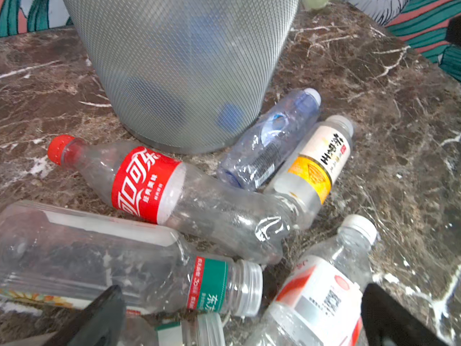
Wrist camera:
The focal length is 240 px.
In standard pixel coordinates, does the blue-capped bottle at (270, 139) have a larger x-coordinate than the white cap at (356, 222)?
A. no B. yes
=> A. no
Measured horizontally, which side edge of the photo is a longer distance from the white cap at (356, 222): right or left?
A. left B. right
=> A. left
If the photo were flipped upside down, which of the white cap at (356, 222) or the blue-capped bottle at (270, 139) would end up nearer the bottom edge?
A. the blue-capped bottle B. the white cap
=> A. the blue-capped bottle
